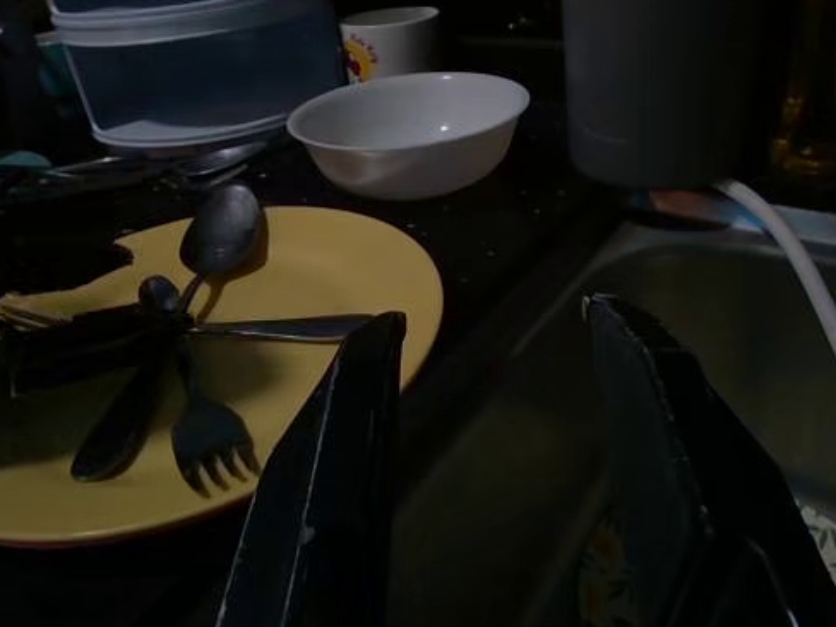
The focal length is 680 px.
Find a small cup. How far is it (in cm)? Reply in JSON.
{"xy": [388, 41], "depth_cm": 54.5}
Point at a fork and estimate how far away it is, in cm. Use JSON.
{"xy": [209, 435], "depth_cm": 23.1}
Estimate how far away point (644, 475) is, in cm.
8.2
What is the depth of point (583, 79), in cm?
41.1
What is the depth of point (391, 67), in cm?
55.2
